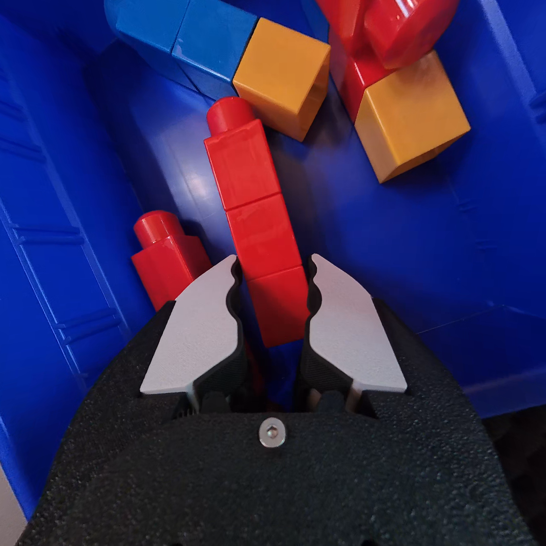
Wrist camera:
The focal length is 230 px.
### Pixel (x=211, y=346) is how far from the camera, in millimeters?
74mm from the camera.

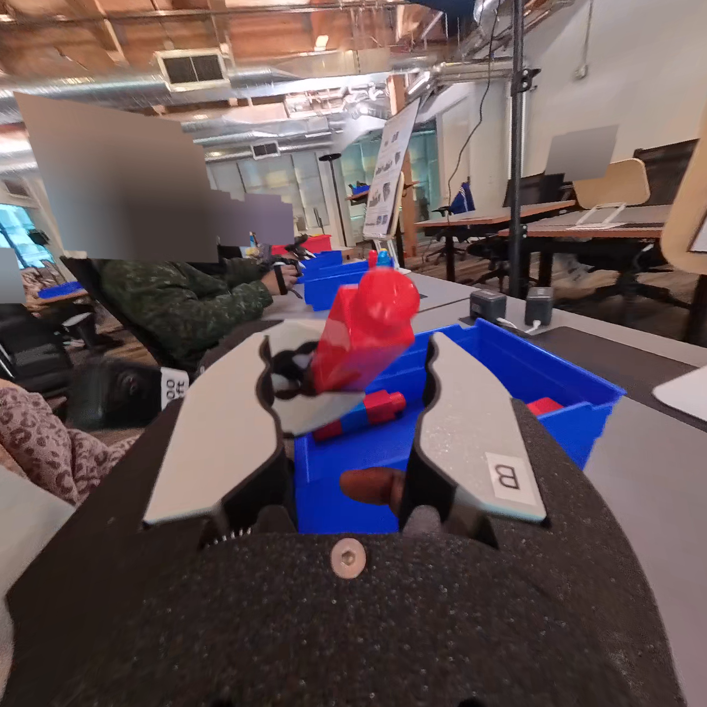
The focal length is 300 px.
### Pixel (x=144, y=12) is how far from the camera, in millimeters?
3117mm from the camera.

